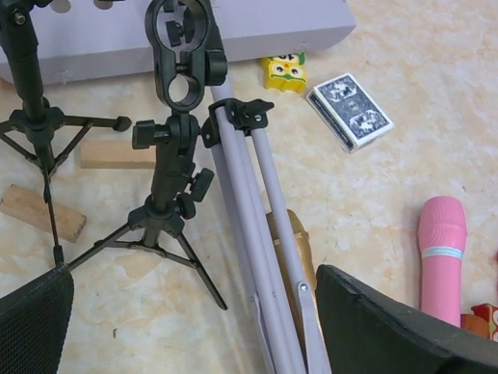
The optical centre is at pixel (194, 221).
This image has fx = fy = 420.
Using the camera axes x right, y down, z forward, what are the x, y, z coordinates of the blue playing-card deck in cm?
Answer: (17.6, -14.3, 49.3)
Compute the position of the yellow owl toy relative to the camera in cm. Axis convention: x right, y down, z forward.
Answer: (10.8, -17.2, 49.3)
